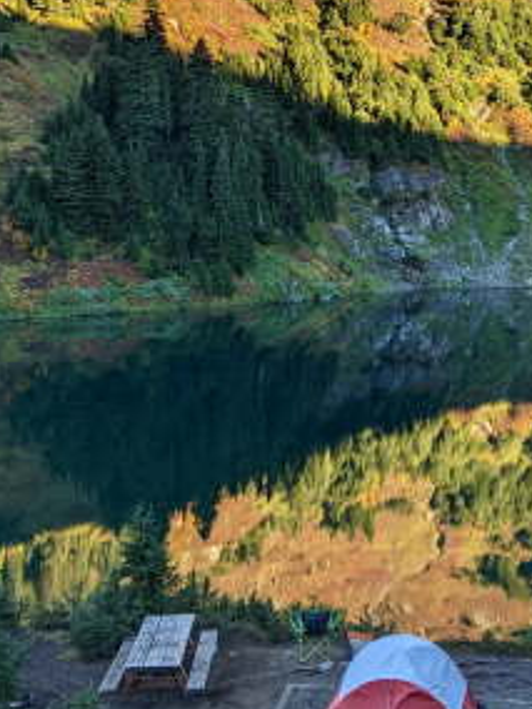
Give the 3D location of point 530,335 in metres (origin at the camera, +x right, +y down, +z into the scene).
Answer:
(20.58, -1.51, 70.36)

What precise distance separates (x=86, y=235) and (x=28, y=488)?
154 ft

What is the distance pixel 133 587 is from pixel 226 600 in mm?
2729

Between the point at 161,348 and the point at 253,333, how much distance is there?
912 centimetres

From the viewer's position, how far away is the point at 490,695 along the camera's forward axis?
52.7ft

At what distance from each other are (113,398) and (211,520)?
1746cm

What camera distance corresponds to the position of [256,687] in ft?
56.0

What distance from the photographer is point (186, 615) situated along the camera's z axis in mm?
18744

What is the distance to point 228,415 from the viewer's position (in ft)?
142

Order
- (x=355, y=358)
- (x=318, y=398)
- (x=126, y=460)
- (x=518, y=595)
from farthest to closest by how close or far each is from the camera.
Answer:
(x=355, y=358) → (x=318, y=398) → (x=126, y=460) → (x=518, y=595)

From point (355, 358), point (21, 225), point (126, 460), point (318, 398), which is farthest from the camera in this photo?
point (21, 225)

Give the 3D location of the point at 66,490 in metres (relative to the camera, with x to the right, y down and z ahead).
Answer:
(-6.80, 4.54, 32.56)

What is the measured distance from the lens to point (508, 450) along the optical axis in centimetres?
3791

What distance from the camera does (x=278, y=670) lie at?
702 inches

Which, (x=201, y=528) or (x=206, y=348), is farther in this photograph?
(x=206, y=348)

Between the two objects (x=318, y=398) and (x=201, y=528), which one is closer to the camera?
(x=201, y=528)

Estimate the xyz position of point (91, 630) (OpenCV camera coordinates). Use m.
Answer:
(-3.41, 5.35, 19.08)

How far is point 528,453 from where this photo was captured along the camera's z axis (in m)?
37.6

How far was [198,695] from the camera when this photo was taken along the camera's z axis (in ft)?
55.2

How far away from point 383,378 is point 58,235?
33.7 m

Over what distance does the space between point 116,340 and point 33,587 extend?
38222 mm

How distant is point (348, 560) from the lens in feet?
86.0

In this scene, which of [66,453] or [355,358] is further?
[355,358]
